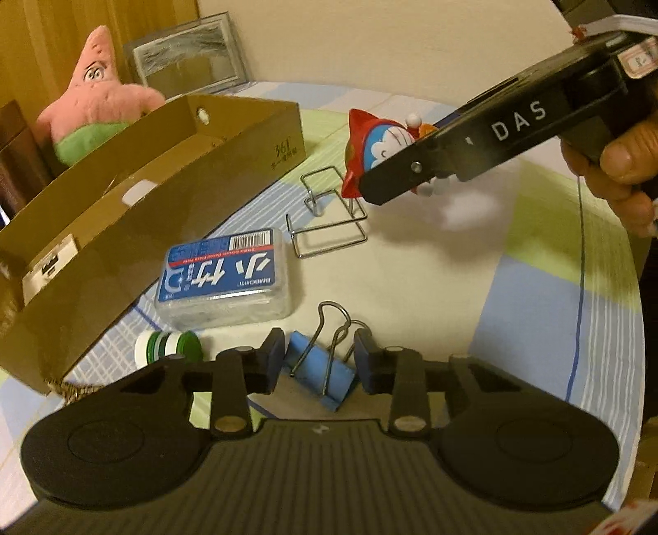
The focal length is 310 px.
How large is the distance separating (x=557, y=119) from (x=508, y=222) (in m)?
0.177

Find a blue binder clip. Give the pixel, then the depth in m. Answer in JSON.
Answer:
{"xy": [319, 377], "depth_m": 0.150}

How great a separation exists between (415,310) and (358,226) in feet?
0.275

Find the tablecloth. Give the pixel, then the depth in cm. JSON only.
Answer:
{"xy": [411, 279], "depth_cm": 19.7}

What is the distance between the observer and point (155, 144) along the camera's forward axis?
1.170ft

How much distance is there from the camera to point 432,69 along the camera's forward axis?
1.248ft

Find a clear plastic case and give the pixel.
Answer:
(224, 275)

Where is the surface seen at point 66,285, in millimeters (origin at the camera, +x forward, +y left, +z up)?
(149, 165, -15)

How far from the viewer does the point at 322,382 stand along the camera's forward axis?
5.80 inches

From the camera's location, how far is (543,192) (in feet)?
0.813

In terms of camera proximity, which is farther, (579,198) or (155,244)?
(579,198)

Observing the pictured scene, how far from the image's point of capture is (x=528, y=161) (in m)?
0.286

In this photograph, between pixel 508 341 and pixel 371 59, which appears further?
pixel 371 59

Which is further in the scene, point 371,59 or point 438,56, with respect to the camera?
point 371,59

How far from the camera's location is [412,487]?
41mm

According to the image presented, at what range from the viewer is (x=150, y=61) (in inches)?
16.84

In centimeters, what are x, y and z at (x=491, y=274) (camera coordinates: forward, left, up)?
(19.2, -12.0, -0.9)

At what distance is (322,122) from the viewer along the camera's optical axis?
37.8 centimetres

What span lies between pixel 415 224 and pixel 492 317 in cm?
9.6

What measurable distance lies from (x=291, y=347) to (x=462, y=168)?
0.122m
